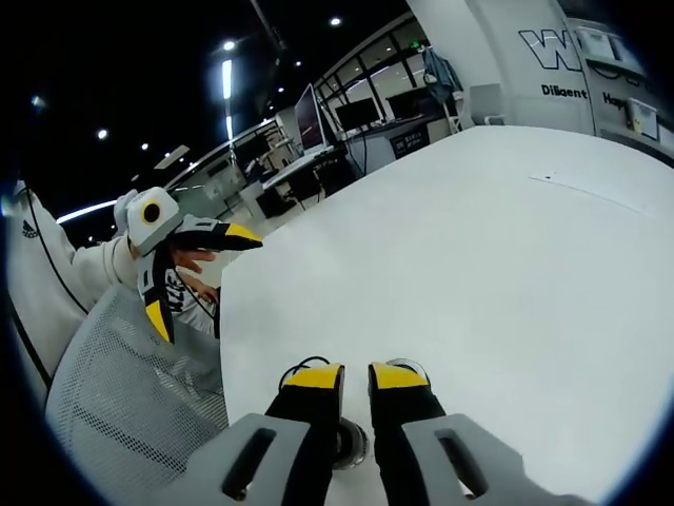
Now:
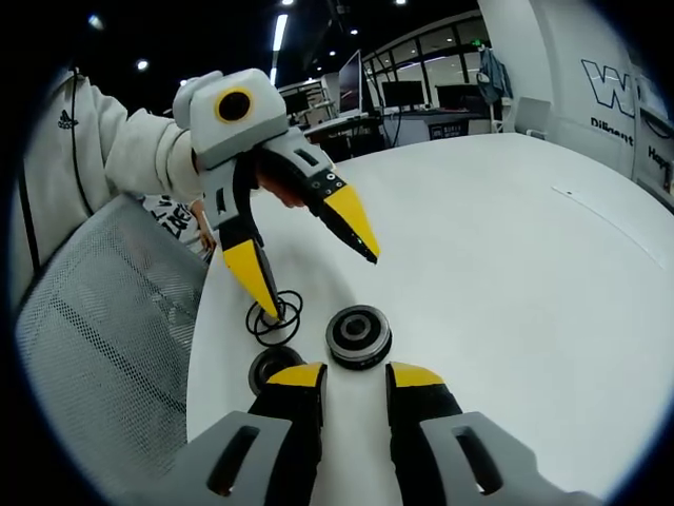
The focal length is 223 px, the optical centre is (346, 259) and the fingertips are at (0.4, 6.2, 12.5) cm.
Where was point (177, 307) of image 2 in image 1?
[193, 384]
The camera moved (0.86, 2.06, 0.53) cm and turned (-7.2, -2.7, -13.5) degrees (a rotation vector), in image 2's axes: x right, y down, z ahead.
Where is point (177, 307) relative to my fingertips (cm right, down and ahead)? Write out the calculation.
Match in image 1: (193, 384)
Lens distortion: too large to triangulate
Estimated depth ≈ 21.6 cm
Right of the camera ≈ -21.2 cm
Down from the camera ≈ 6.0 cm
From the fingertips = (right, down, depth) - fingertips = (-21.2, 6.0, 21.6) - (0.4, 6.2, 12.5) = (-21.6, -0.2, 9.1) cm
If I closed now, would that point be between the fingertips? no
